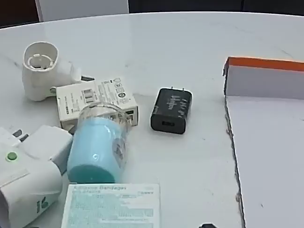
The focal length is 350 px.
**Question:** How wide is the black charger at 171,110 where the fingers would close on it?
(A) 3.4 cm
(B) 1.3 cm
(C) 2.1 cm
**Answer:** A

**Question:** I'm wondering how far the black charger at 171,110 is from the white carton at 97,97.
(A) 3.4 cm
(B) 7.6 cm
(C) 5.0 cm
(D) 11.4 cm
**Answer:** B

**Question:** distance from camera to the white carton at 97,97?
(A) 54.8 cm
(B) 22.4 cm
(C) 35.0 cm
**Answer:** C

